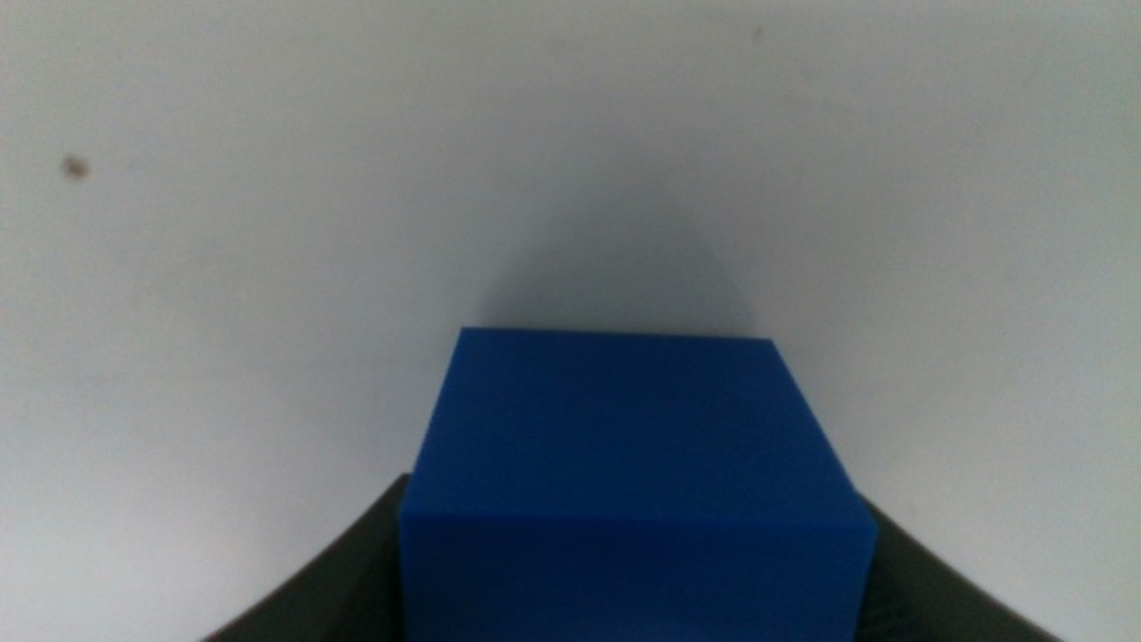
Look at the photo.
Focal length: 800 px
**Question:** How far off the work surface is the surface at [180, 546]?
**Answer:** 0mm.

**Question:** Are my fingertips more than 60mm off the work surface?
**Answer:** No.

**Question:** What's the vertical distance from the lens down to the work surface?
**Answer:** 126mm.

